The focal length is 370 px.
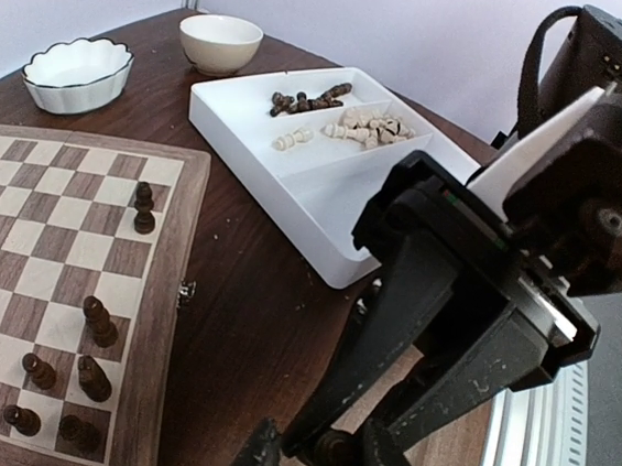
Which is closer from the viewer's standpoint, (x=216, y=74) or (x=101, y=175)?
(x=101, y=175)

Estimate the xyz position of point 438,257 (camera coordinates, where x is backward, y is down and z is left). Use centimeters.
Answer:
(-10.7, 0.7, -3.8)

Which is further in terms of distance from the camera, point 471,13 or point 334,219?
point 471,13

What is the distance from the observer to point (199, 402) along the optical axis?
0.213m

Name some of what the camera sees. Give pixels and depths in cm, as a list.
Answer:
- square cream-and-brown checkered wooden board (22, 187): 24.4 cm

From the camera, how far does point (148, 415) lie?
17.8 cm

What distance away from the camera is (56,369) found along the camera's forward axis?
6.86 inches

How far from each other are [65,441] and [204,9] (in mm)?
839

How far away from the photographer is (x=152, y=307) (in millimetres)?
221

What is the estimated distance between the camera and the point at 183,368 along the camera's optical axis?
22.5 cm

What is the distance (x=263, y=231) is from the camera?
32.1 centimetres

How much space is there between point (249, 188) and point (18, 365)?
243mm

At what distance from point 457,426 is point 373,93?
1.453 ft

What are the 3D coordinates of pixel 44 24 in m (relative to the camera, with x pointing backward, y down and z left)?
(-0.411, -0.324, 0.413)

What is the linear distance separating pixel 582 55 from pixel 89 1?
679mm

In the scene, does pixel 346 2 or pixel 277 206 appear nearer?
pixel 277 206

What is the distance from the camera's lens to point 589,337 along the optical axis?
10.3 centimetres

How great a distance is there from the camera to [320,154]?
1.344 ft
